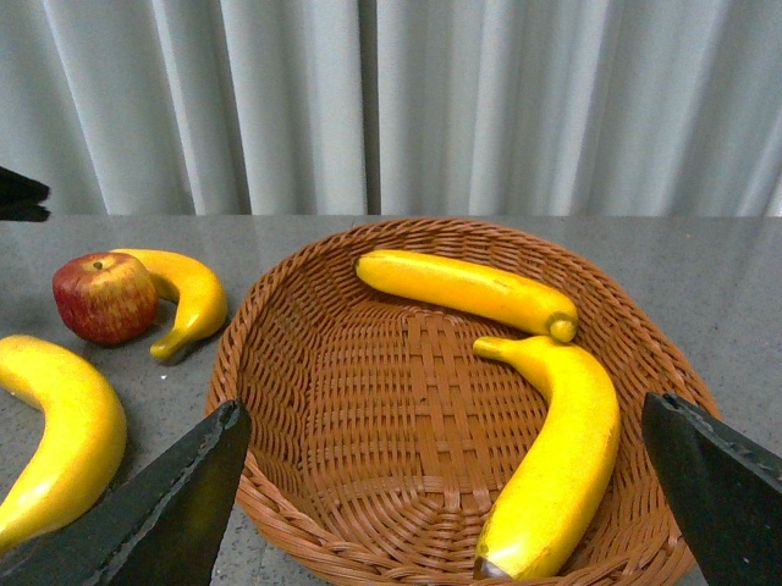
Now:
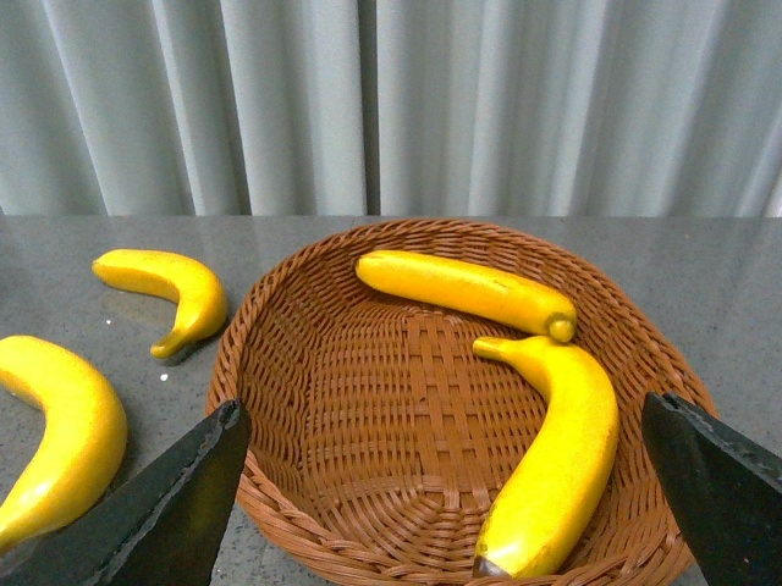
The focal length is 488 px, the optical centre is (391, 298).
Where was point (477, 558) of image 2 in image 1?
[477, 559]
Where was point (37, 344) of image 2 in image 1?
[36, 344]
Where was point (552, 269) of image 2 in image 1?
[553, 268]
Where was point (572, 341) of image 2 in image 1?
[573, 341]
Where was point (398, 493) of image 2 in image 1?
[399, 494]
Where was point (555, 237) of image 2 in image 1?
[556, 236]
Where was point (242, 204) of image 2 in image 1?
[242, 203]
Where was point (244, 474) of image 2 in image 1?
[244, 475]
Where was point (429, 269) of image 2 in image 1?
[429, 268]
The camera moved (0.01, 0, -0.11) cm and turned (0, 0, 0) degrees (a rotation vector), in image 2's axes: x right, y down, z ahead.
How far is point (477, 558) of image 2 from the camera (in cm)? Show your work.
Match in image 1: (477, 559)
Lens distortion: small
Without the rotation = (477, 559) rotated by (0, 0, 0) degrees = (477, 559)
Parallax in y = 559 − 558 = 1 px, too small to triangulate
Estimated depth ≈ 19.8 cm
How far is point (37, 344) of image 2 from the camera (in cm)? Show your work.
Match in image 1: (36, 344)
Lens distortion: small
Without the rotation = (36, 344) rotated by (0, 0, 0) degrees = (36, 344)
Parallax in x = 36 − 37 = -1 px, too small to triangulate
Estimated depth ≈ 33.0 cm
